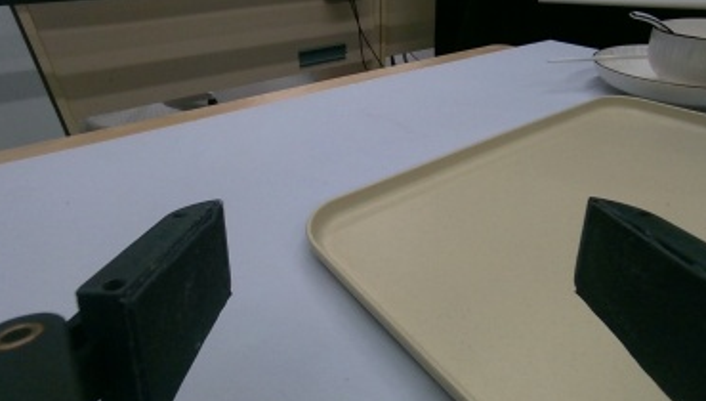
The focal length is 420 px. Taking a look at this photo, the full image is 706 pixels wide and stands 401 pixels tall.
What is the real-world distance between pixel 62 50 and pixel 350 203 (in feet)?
4.10

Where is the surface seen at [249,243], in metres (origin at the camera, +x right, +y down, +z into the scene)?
(-0.063, 0.026, 0.252)

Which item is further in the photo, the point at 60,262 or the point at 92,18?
the point at 92,18

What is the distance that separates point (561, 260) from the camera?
0.744ft

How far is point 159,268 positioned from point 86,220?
0.26 metres

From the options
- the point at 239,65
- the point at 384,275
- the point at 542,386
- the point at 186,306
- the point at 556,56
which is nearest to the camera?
the point at 186,306

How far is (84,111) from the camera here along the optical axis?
4.039ft

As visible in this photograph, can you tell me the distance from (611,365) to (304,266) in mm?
152

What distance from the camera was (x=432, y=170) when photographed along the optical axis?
0.31m

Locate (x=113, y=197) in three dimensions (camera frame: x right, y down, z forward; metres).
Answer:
(-0.174, -0.002, 0.302)

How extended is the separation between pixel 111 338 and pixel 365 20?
1.66 meters

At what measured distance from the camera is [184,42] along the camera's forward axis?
128.3 centimetres

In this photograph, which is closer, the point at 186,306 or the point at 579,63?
the point at 186,306

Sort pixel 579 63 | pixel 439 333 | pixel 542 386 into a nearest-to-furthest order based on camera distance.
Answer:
1. pixel 542 386
2. pixel 439 333
3. pixel 579 63

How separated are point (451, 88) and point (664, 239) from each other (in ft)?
1.44

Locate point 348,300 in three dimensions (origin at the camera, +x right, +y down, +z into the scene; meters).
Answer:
(-0.002, 0.051, 0.211)

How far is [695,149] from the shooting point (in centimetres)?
33.2

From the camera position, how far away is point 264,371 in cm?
17.8

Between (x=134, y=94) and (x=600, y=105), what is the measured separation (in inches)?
50.70

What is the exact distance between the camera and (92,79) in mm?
1202

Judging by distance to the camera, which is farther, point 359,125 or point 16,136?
point 16,136

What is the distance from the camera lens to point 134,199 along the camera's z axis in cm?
29.8

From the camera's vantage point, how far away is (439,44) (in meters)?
1.44
